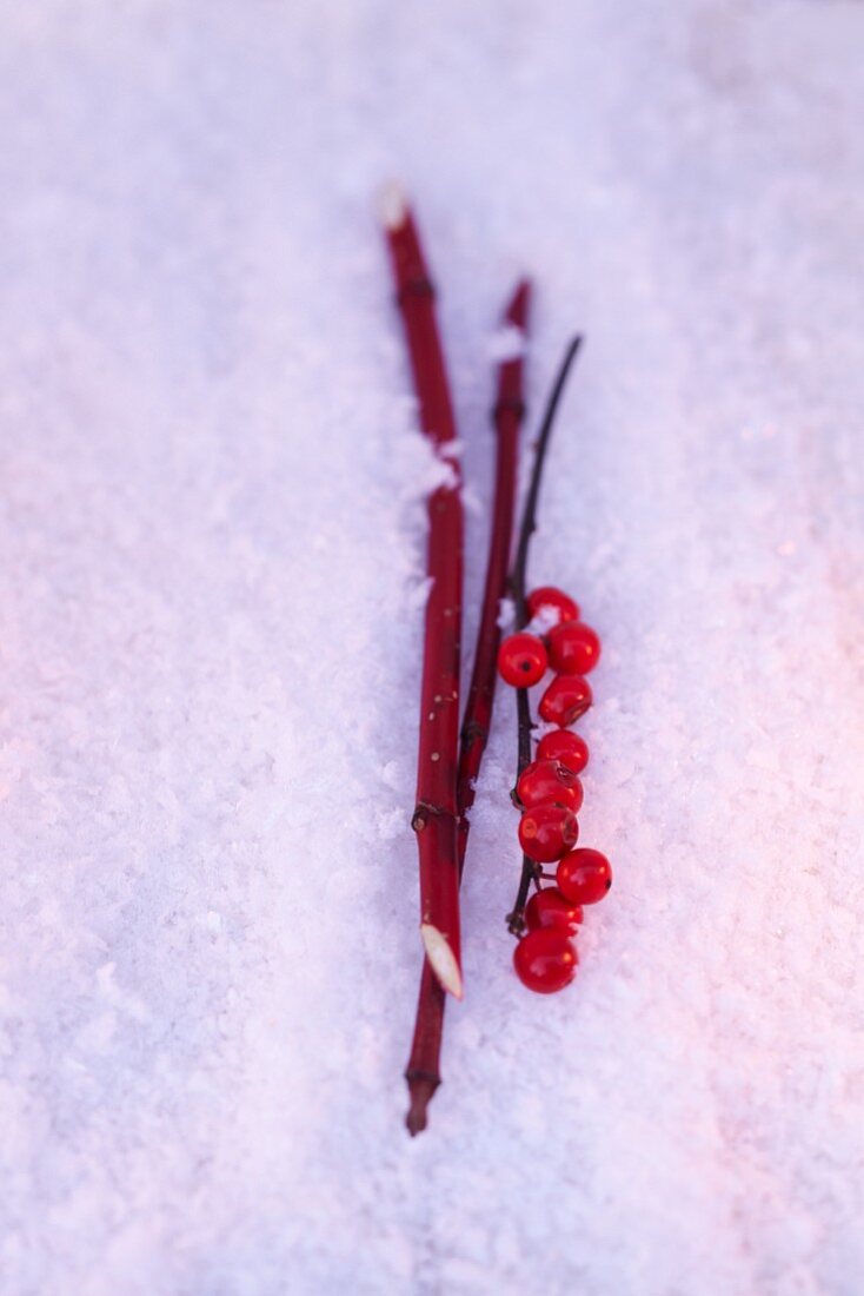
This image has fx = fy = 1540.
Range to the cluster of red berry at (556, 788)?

20.7 cm

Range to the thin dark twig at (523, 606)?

23.2 cm

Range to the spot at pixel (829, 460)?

25.4 cm

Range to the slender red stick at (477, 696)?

22.5 cm

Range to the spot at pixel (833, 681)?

23.3 cm

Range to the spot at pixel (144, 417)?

25.8 cm

